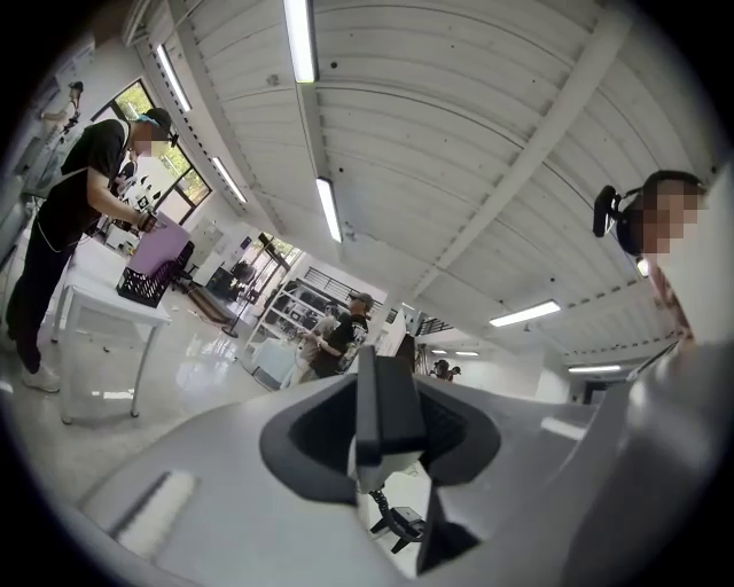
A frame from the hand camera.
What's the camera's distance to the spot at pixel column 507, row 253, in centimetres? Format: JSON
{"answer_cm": 174.3}

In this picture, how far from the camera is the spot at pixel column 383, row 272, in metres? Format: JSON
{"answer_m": 3.919}

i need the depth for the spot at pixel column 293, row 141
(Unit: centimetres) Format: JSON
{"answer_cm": 170.6}

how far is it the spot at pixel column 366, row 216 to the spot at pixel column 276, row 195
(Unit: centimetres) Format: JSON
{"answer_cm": 211.1}

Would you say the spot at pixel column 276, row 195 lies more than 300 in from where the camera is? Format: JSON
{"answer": false}

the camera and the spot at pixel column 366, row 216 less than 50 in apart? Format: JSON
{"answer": false}

